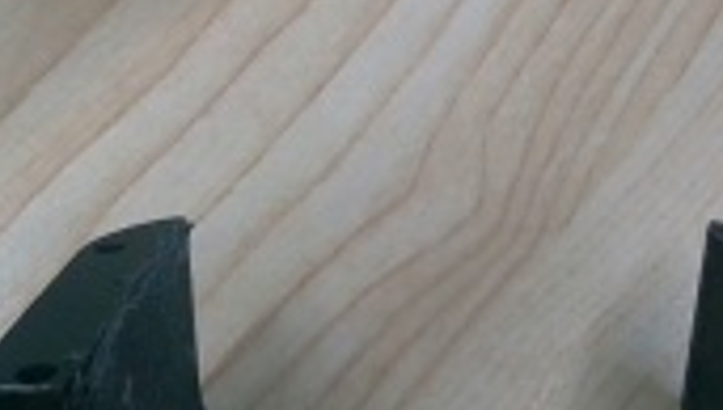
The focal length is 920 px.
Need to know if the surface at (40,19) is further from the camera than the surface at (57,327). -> yes
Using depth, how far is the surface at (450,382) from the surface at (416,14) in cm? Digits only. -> 5.8
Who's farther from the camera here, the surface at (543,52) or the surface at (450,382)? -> surface at (543,52)
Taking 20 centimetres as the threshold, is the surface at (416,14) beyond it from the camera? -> no
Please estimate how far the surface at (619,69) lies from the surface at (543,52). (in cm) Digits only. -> 1.1
